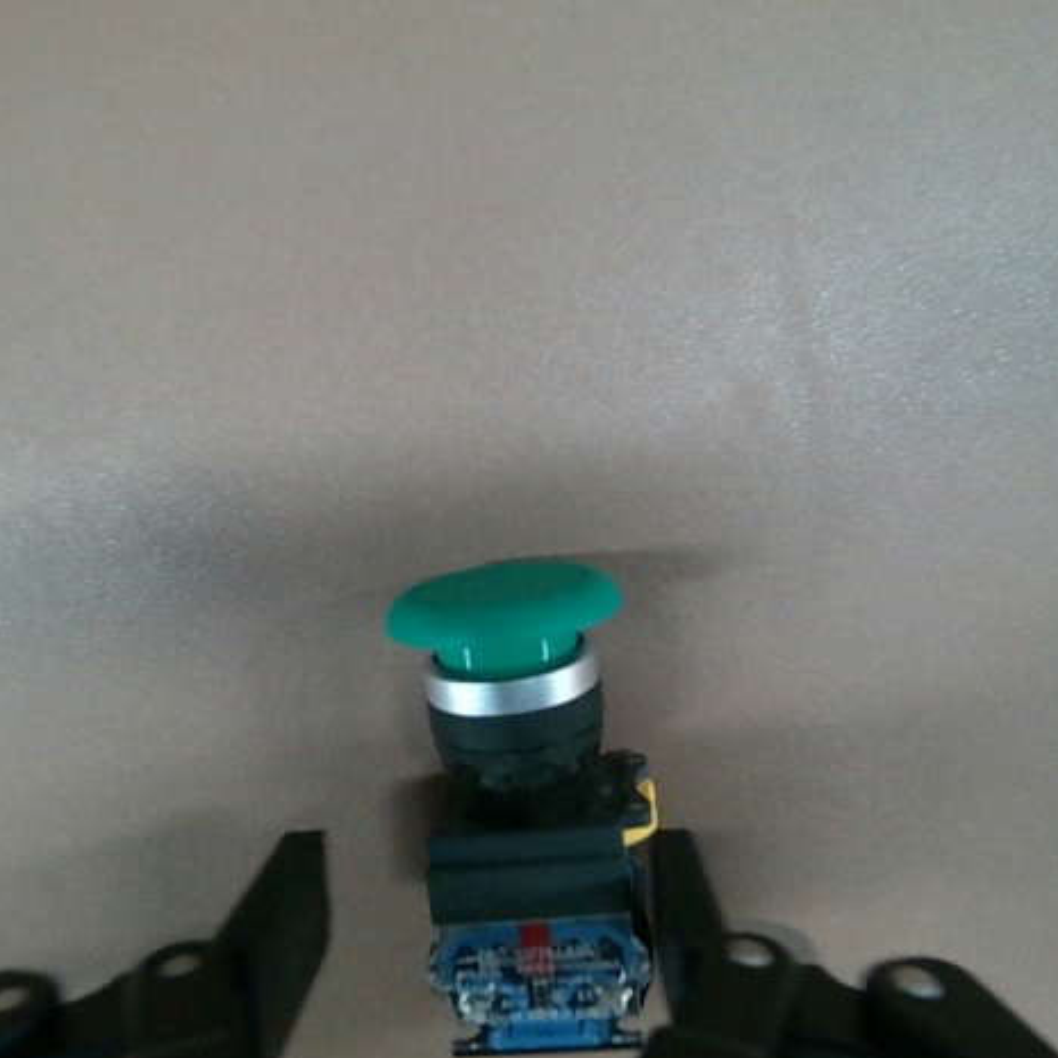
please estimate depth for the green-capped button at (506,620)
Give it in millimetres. About 133 millimetres.
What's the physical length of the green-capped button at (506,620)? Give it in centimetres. About 3.6 centimetres.
